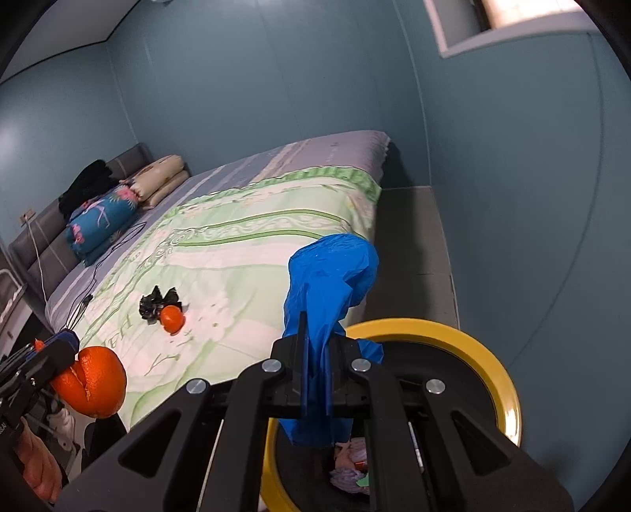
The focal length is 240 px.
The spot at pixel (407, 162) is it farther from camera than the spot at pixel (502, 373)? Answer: yes
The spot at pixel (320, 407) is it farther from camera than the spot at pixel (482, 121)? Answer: no
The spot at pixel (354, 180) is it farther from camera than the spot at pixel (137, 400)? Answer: yes
